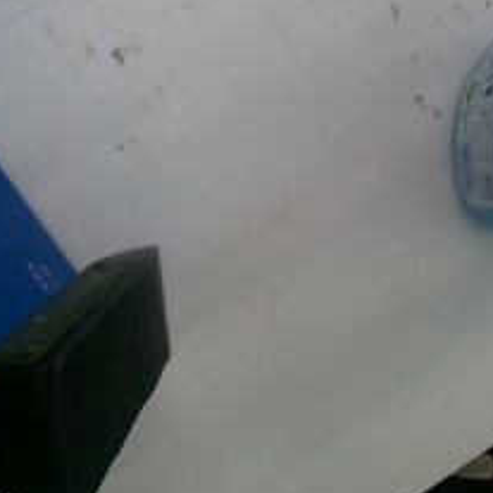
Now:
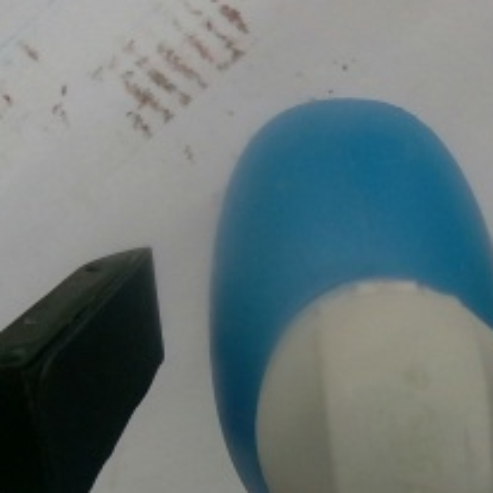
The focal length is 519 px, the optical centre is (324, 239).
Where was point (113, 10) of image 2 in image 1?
out of view
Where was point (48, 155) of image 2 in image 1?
out of view
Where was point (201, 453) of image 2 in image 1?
[360, 305]
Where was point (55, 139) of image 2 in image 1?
out of view
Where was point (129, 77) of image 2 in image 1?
out of view
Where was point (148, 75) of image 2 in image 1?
out of view
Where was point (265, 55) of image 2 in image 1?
out of view
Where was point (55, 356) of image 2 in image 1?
on the gripper
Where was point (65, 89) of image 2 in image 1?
out of view
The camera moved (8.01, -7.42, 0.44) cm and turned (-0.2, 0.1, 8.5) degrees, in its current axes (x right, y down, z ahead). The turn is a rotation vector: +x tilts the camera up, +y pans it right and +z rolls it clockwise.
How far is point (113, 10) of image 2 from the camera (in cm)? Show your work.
Same point in image 1: out of view, so can't triangulate
Estimated depth: about 23.8 cm
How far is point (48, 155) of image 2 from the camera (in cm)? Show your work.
Same point in image 1: out of view, so can't triangulate
Estimated depth: about 23.8 cm
